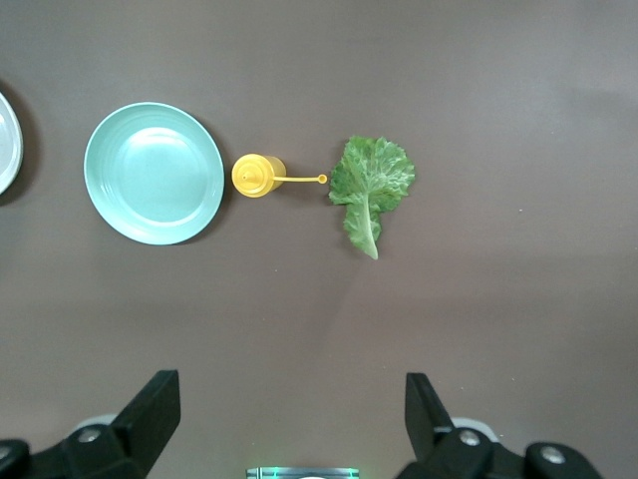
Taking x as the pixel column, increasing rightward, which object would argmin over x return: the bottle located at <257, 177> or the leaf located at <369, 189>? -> the bottle
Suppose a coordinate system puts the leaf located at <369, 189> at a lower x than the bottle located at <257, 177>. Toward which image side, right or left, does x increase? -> left
